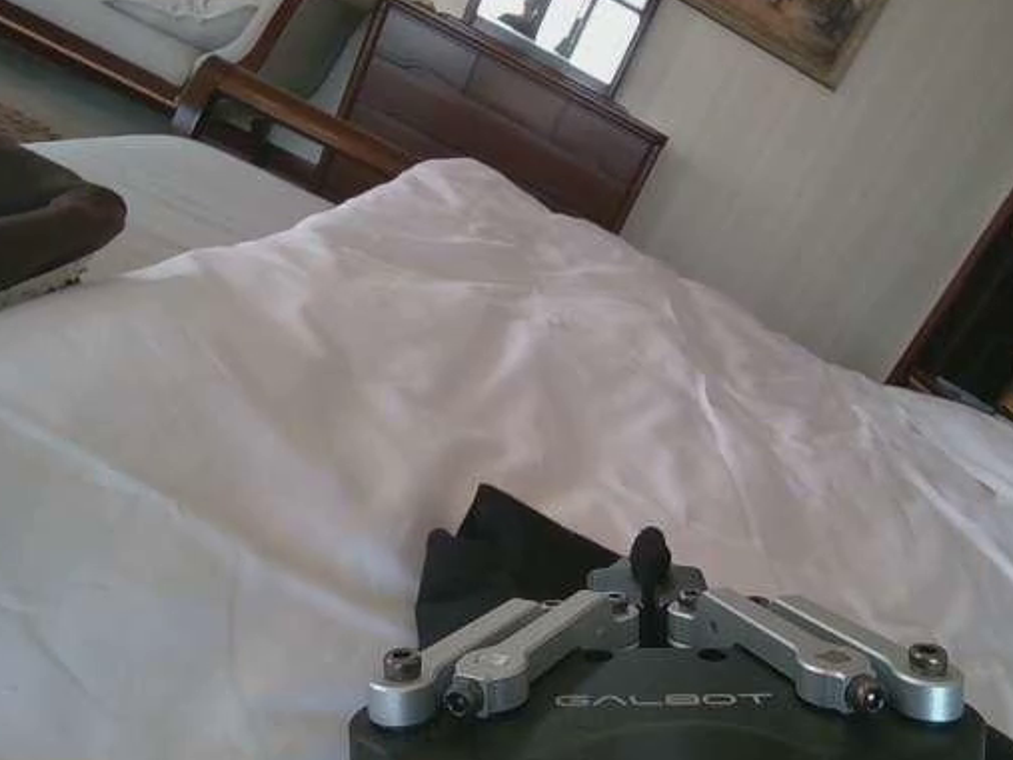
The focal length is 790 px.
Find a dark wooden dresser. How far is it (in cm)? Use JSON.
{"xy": [436, 89], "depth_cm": 289.2}
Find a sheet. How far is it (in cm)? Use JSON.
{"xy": [214, 445], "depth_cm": 33.5}
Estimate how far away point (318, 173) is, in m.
3.027
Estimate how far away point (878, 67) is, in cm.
338.0
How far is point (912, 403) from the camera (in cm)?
165.8
